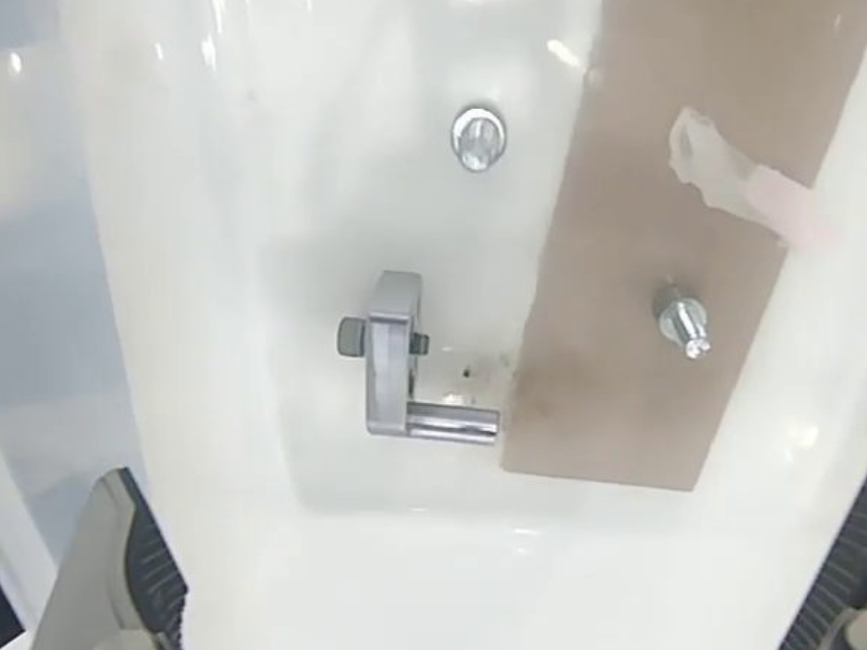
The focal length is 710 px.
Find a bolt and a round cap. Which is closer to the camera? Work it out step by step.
Bolt: pixel (686, 319), depth ≈ 18.4 cm
Round cap: pixel (476, 131), depth ≈ 16.1 cm
Comparison: 16.1 < 18.4
Closer: round cap
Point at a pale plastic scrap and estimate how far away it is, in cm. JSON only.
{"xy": [738, 178], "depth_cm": 16.9}
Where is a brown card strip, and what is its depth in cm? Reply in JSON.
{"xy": [734, 53], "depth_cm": 15.3}
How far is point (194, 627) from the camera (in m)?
0.26
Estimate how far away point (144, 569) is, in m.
0.10
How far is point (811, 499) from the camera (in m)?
0.23
